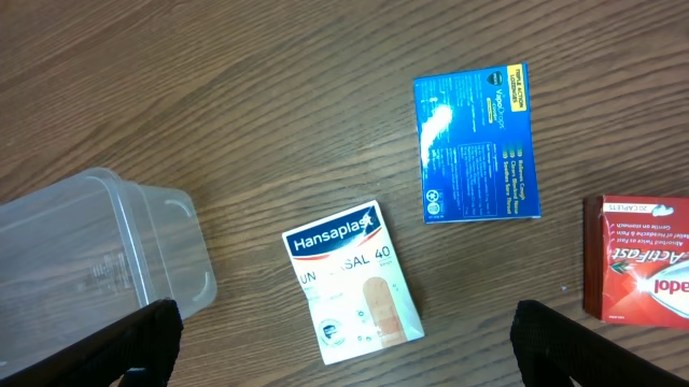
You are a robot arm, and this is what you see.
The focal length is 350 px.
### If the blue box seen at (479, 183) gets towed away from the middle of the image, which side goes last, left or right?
left

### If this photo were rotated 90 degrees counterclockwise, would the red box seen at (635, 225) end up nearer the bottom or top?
top

